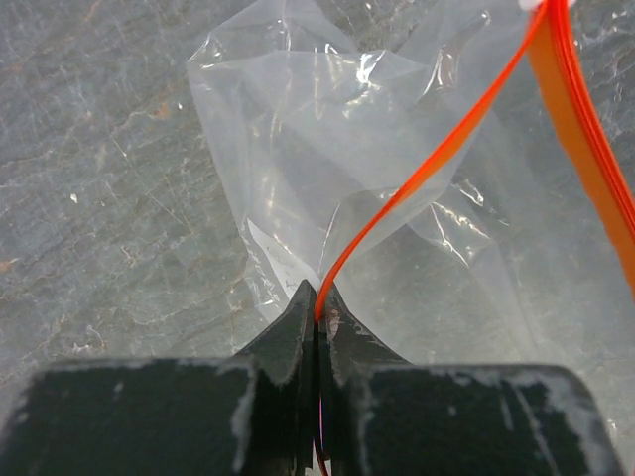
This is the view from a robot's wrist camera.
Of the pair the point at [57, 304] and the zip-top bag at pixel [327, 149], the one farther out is the point at [57, 304].
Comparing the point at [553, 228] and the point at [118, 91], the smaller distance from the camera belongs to the point at [553, 228].
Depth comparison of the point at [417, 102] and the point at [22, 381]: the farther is the point at [22, 381].
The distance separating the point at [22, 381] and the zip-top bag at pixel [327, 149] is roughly 39.0 centimeters.
